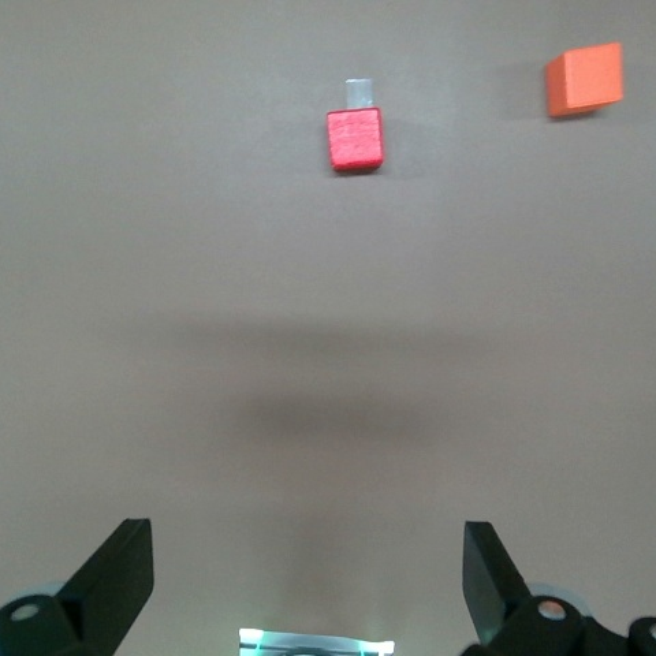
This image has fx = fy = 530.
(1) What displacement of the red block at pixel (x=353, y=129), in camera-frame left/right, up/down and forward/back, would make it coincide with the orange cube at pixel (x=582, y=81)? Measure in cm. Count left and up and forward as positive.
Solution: (-20.9, +3.8, -1.9)
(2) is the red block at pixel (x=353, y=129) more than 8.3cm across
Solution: no
